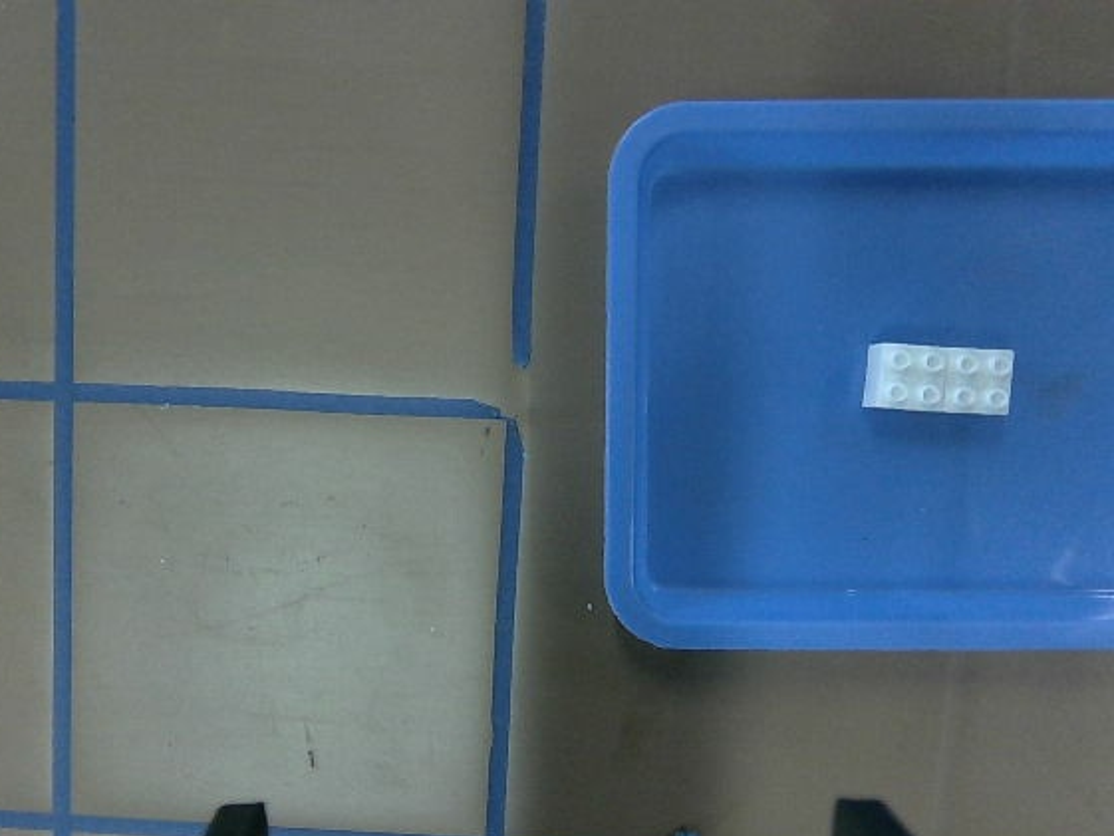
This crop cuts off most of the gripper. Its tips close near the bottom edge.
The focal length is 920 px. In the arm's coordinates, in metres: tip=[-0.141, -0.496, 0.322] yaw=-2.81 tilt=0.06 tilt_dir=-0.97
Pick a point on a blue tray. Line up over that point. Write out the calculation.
Blue tray: pixel (789, 237)
Going straight down, the gripper lands at: (523, 555)
Error right in the image ≈ 0.138 m
Error up in the image ≈ 0.162 m
Image right, in the arm's axes = (cos(yaw), sin(yaw)) = (cos(-2.81), sin(-2.81)) = (-0.946, -0.326)
Image up, in the arm's axes = (-sin(yaw), cos(yaw)) = (0.326, -0.946)
Move = error right × image right + error up × image up = 0.138 × (-0.946, -0.326) + 0.162 × (0.326, -0.946) = (-0.078, -0.198) m
Target = tip + move = (-0.141, -0.496) + (-0.078, -0.198) = (-0.219, -0.694) m
Distance to move = √((-0.078)² + (-0.198)²) = 0.213 m
Lined up to begin with (within 0.02 m)? 0.213 ≥ 0.02, so no
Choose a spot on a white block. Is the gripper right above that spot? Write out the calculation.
White block: pixel (930, 378)
Going straight down, the gripper lands at: (523, 555)
Error right in the image ≈ 0.202 m
Error up in the image ≈ 0.088 m
Image right, in the arm's axes = (cos(yaw), sin(yaw)) = (cos(-2.81), sin(-2.81)) = (-0.946, -0.326)
Image up, in the arm's axes = (-sin(yaw), cos(yaw)) = (0.326, -0.946)
Move = error right × image right + error up × image up = 0.202 × (-0.946, -0.326) + 0.088 × (0.326, -0.946) = (-0.162, -0.149) m
Target = tip + move = (-0.141, -0.496) + (-0.162, -0.149) = (-0.303, -0.645) m
Distance to move = √((-0.162)² + (-0.149)²) = 0.220 m
Lined up (within 0.02 m)? 0.220 ≥ 0.02, so no
